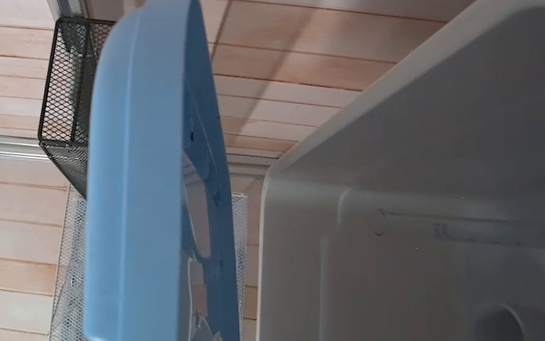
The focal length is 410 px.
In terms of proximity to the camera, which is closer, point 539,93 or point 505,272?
point 539,93

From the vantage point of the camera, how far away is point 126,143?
0.067 metres

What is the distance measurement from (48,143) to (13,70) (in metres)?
0.287

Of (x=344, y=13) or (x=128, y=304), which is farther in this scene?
(x=344, y=13)

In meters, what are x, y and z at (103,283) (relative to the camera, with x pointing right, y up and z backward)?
(-0.027, -0.017, -0.062)

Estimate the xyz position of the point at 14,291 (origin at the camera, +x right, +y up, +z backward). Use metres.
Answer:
(-0.478, -0.218, -0.659)

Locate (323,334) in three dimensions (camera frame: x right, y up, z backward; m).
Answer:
(0.040, -0.141, -0.406)

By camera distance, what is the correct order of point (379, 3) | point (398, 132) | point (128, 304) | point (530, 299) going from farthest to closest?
point (379, 3), point (530, 299), point (398, 132), point (128, 304)

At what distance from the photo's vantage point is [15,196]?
2.281 ft

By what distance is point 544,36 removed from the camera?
16.9 cm

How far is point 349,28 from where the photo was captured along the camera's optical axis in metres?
0.459

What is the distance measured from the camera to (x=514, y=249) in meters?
0.390

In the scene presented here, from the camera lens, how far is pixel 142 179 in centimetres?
6.5

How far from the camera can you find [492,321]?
1.147 feet

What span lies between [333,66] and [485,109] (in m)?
0.313

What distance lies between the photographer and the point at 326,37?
47.3cm

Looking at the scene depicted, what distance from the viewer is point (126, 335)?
58 mm

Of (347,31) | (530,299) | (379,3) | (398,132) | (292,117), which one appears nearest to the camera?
(398,132)

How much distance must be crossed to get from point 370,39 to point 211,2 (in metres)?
0.169

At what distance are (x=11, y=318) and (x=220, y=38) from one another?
0.607 m

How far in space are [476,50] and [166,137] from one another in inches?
5.66

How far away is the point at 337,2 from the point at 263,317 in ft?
0.924

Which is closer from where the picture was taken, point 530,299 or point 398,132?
point 398,132
